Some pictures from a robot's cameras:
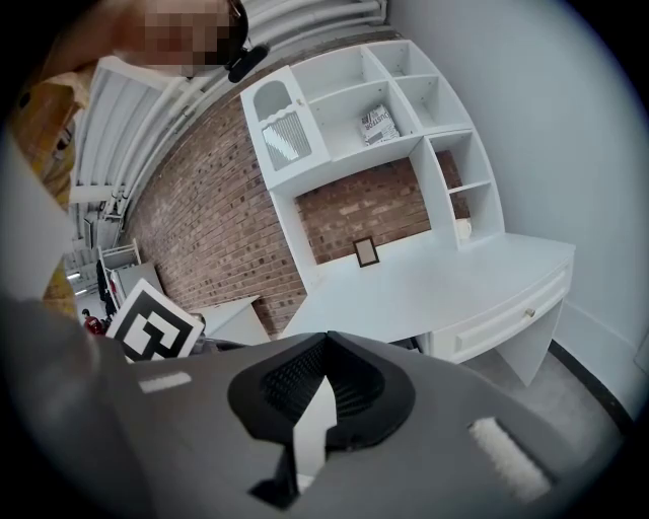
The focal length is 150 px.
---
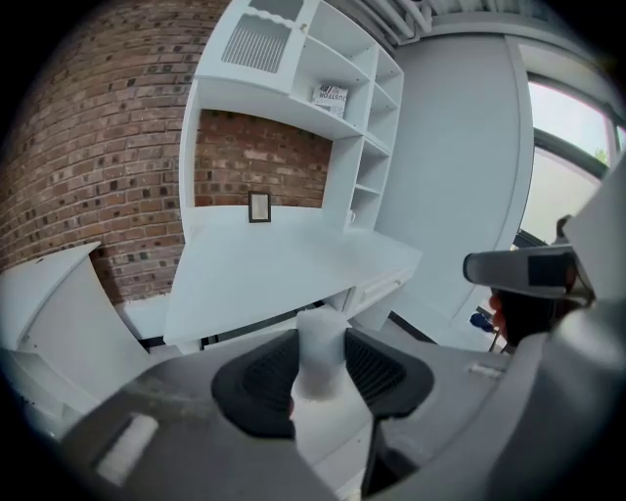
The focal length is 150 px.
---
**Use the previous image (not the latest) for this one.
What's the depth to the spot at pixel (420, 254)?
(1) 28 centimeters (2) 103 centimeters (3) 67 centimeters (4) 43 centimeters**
3

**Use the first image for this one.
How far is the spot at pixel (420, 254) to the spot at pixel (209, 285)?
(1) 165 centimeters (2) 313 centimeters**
1

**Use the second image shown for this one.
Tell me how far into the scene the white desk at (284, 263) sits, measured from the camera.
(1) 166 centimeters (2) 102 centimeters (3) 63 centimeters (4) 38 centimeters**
4

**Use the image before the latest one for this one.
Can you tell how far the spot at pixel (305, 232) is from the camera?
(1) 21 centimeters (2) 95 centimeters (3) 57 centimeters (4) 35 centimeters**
2

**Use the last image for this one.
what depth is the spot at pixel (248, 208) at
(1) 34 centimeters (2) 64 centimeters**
2

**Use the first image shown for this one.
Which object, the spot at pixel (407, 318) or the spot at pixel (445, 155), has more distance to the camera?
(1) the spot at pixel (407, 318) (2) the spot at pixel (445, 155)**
2

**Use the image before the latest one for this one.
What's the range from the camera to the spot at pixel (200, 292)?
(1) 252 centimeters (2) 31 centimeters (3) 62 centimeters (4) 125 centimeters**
4

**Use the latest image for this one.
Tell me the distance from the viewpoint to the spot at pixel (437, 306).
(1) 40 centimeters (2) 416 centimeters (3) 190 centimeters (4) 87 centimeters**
4

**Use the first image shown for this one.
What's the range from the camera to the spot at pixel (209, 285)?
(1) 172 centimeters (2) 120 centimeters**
2

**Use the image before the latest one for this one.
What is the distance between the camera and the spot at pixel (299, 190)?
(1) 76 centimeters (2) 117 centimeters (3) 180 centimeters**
1

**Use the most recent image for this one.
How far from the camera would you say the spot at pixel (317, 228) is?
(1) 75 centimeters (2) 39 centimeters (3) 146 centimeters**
1

